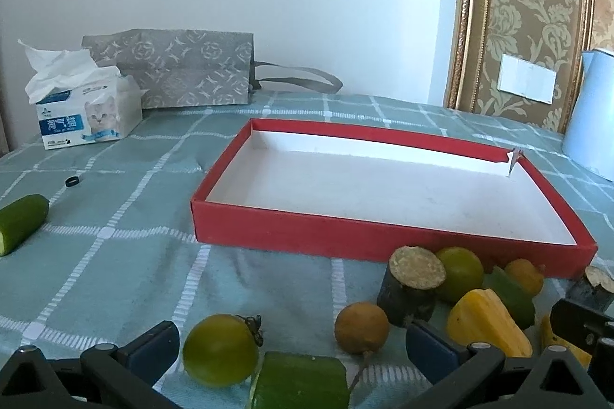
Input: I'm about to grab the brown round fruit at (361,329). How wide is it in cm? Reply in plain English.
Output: About 2.8 centimetres, judging by the image.
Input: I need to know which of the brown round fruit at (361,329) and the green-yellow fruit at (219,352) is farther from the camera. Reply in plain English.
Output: The brown round fruit, by depth.
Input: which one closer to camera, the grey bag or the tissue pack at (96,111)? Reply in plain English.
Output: The nearer one is the tissue pack.
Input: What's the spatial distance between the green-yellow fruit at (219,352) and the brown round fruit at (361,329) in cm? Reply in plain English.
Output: Just about 7.0 centimetres.
